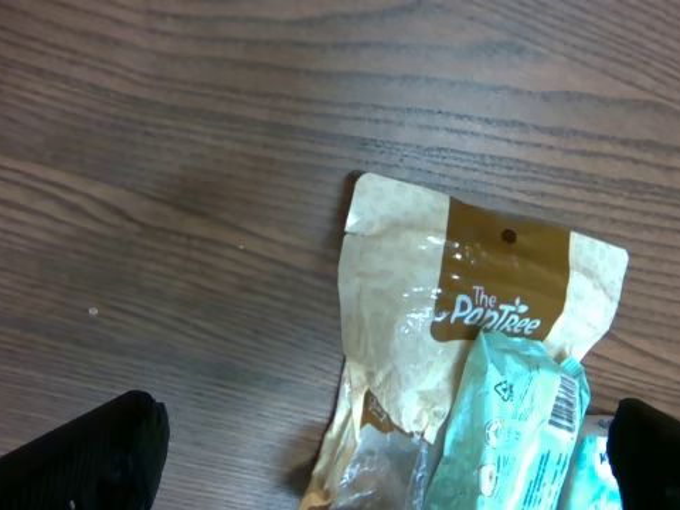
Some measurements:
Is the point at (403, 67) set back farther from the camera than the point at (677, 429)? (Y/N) Y.
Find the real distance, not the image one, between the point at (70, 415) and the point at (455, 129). 9.2 in.
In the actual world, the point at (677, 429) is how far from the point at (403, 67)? 7.2 in.
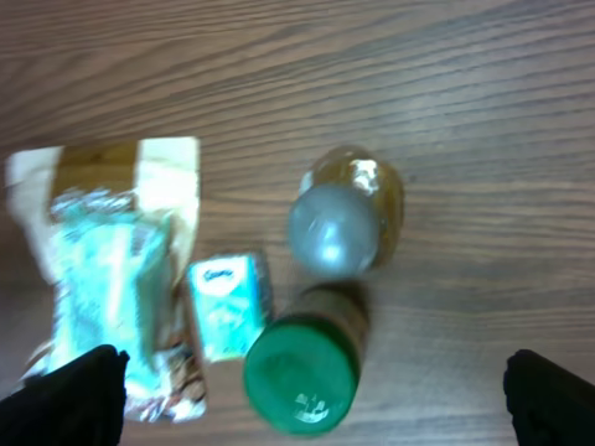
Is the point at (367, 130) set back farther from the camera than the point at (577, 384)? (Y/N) Y.
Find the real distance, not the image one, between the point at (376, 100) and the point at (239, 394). 10.0 in.
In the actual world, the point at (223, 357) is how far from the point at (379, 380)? 4.6 in.
